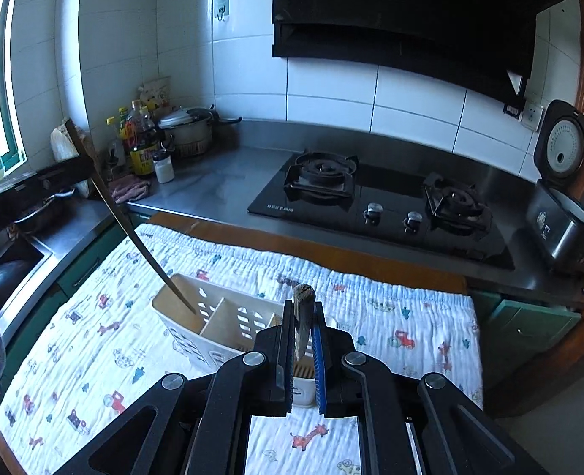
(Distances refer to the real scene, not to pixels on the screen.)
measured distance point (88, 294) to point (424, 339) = 25.8 in.
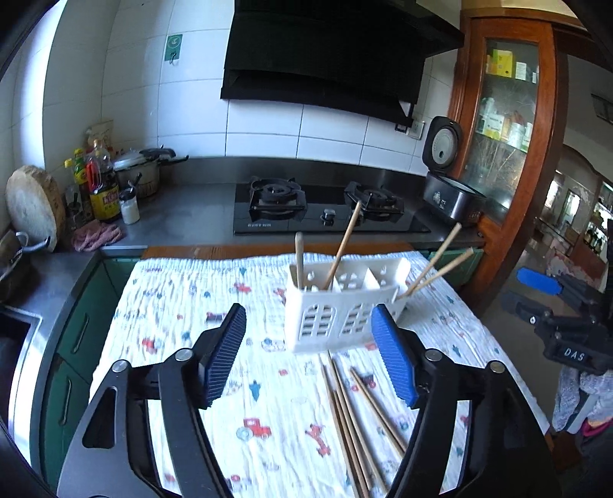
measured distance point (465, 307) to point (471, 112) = 43.8 in.
